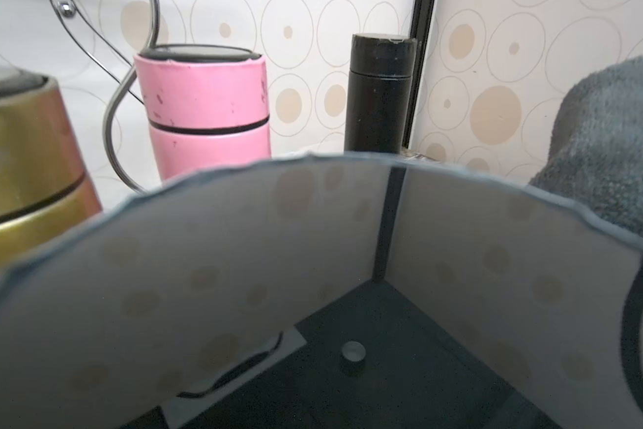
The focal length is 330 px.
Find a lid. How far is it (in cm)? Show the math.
Location: (381, 54)
Opposite edges: (351, 53), (414, 57)
Size in the image = √((414 − 351)² + (57 − 53)²) = 63 px
Real size ≈ 6.0 cm
Depth = focal length × real size ÷ size in the image = 330 × 6.0 ÷ 63 = 31.4 cm
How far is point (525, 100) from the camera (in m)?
0.61
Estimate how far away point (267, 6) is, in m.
0.52
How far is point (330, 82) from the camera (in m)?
0.65
